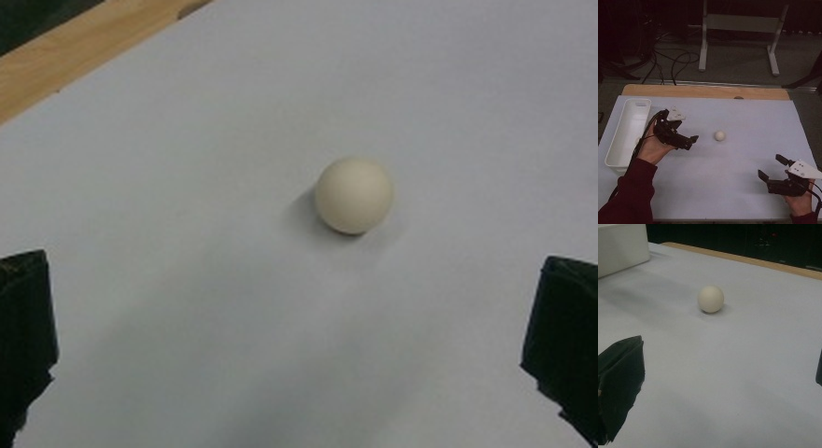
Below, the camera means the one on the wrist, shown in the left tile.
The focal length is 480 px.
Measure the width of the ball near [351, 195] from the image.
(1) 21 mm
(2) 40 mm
2
